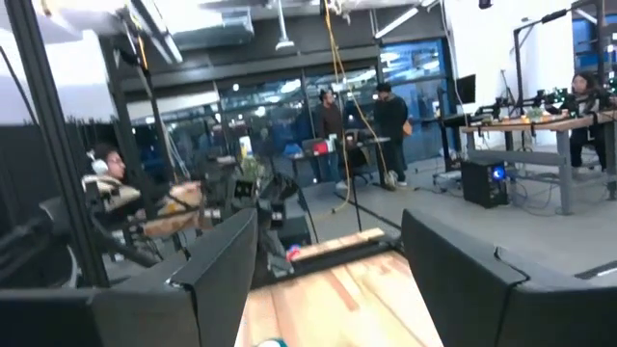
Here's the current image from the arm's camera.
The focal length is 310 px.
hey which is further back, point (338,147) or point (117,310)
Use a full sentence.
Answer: Looking at point (338,147) and point (117,310), the one further back is point (338,147).
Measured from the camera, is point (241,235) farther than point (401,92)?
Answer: No
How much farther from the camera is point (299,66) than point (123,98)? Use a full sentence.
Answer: Depth-wise, point (299,66) exceeds point (123,98) by 98 centimeters.
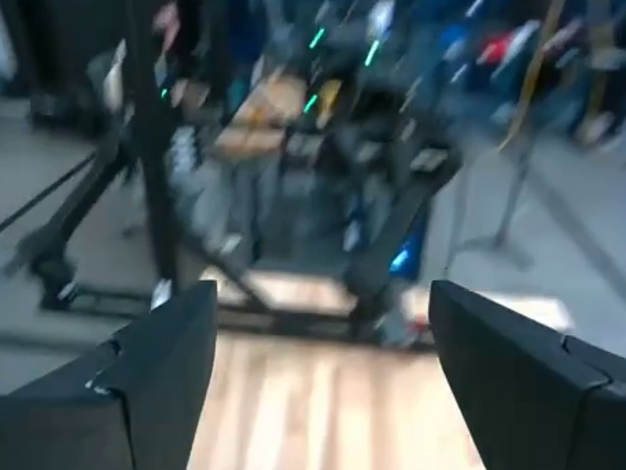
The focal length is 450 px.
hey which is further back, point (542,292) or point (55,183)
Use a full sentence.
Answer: Looking at point (542,292) and point (55,183), the one further back is point (55,183).
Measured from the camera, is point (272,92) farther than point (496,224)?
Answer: No
